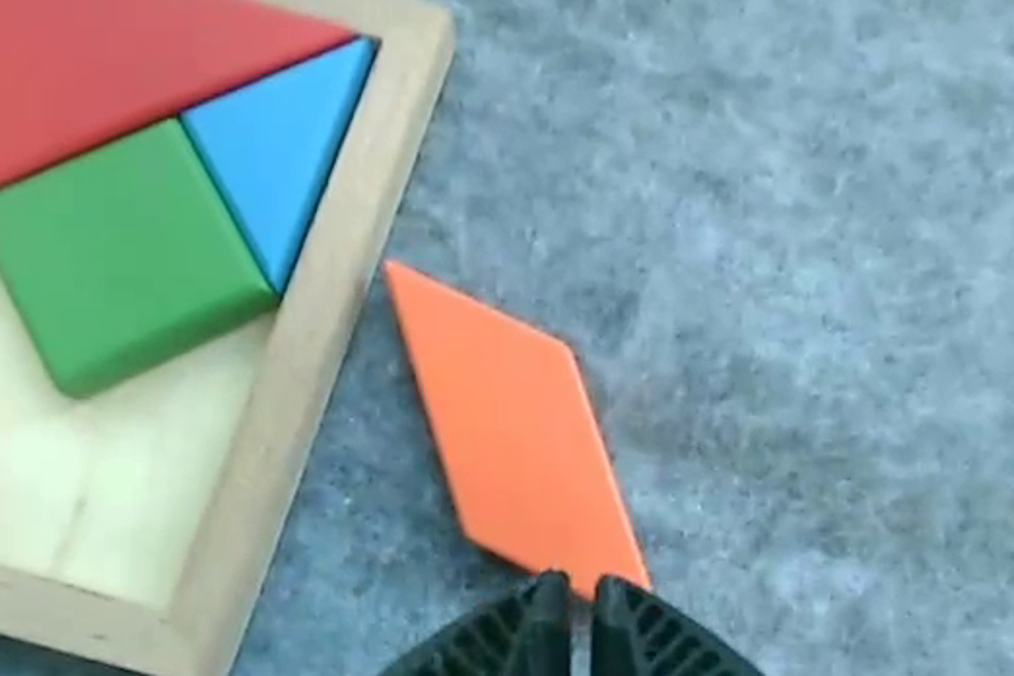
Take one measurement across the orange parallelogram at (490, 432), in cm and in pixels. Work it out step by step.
True span ≈ 2.5 cm
Edge pixels: (437, 451), (589, 399)
Span in pixels = sqrt((589 - 437)^2 + (451 - 399)^2) = 161 px
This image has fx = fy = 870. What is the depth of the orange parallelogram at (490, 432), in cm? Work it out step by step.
Depth = focal length * true span / span in pixels = 870 * 2.5 / 161 = 13.5 cm
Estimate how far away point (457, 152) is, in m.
0.159
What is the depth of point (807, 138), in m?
0.167
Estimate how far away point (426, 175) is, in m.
0.158
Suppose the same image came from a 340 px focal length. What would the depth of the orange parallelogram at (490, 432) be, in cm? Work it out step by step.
Depth = focal length * true span / span in pixels = 340 * 2.5 / 161 = 5.3 cm
